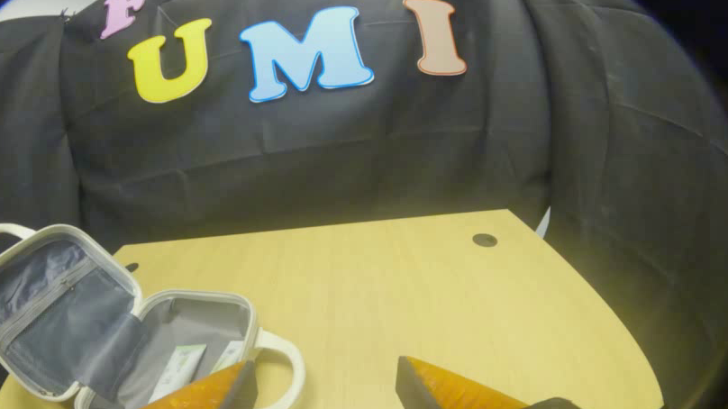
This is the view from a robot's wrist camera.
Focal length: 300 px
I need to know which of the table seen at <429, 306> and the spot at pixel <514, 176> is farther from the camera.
the spot at pixel <514, 176>

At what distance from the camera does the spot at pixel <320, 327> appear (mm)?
377 mm

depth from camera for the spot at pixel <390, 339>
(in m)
0.351 m

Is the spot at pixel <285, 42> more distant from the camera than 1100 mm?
no

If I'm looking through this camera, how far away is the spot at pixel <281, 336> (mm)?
360 mm

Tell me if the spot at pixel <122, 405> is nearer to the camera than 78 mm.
no

